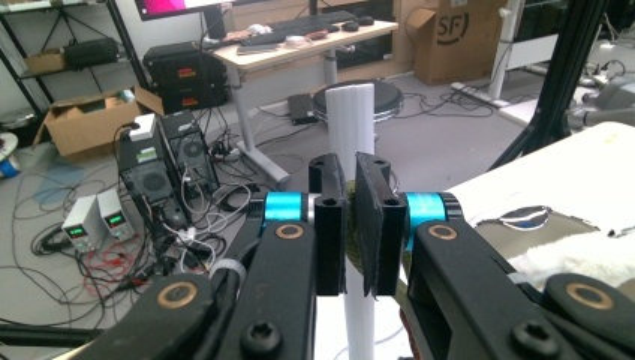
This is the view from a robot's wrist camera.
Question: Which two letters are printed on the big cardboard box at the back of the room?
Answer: SF

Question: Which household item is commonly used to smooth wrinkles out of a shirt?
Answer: A clothes iron

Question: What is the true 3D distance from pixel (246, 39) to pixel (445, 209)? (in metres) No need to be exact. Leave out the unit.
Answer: 1.5

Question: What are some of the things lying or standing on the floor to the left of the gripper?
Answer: Computer towers, tangled cables, an open cardboard box

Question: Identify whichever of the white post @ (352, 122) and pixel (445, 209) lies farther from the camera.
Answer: white post @ (352, 122)

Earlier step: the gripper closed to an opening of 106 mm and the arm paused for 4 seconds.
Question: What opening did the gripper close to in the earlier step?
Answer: 106 mm

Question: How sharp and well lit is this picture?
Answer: The scene is brightly lit, but the image is low resolution and slightly soft.

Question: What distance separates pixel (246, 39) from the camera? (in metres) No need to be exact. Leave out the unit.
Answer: 1.4

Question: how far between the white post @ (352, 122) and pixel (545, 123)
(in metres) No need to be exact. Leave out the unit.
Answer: 1.5

